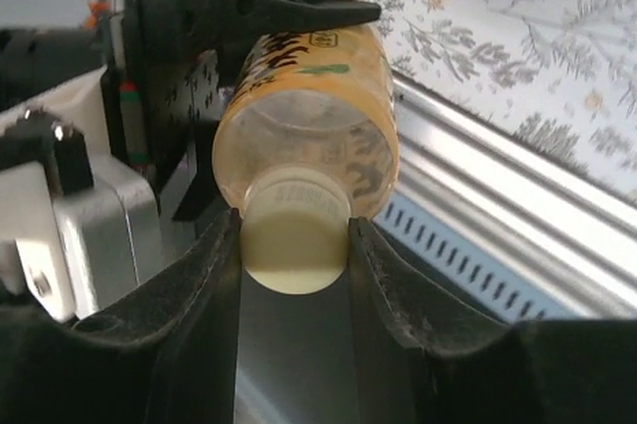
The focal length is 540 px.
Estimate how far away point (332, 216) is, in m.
0.14
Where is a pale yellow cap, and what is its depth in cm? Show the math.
Location: (295, 219)
Opposite edges: (291, 293), (299, 167)
Apparent size = √((299 − 291)² + (293 − 167)²) = 126 px
Real size ≈ 3.4 cm
Distance = focal length × real size / apparent size = 540 × 3.4 / 126 = 14.6 cm
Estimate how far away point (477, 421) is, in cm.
5.4
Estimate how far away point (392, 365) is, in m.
0.08
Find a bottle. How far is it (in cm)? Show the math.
Location: (305, 147)
Opposite edges: (213, 171), (397, 153)
Apparent size = √((397 − 213)² + (171 − 153)²) = 185 px
Real size ≈ 6.1 cm
Distance = focal length × real size / apparent size = 540 × 6.1 / 185 = 17.8 cm
